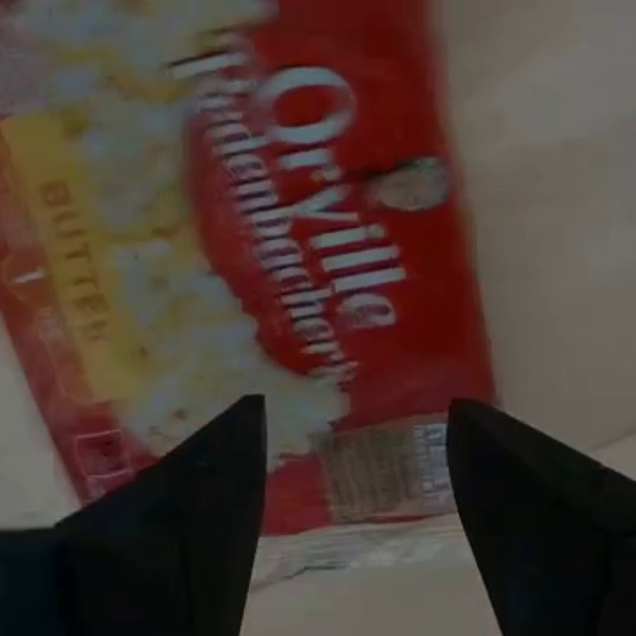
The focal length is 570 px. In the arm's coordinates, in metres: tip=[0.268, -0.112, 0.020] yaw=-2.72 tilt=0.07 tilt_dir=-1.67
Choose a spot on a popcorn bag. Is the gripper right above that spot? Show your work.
Popcorn bag: pixel (191, 143)
Where the gripper would land: (354, 386)
Error right in the picture ≈ -0.033 m
Error up in the picture ≈ 0.052 m
Picture right, in the arm's axes = (cos(yaw), sin(yaw)) = (cos(-2.72), sin(-2.72)) = (-0.912, -0.409)
Picture up, in the arm's axes = (-sin(yaw), cos(yaw)) = (0.409, -0.912)
Move = error right * picture right + error up * picture up = -0.033 * (-0.912, -0.409) + 0.052 * (0.409, -0.912) = (0.051, -0.034) m
Target = tip + move = (0.268, -0.112) + (0.051, -0.034) = (0.319, -0.146) m
Distance to move = sqrt(0.051^2 + (-0.034)^2) = 0.061 m
Lined up (within 0.02 m)? 0.061 >= 0.02, so no
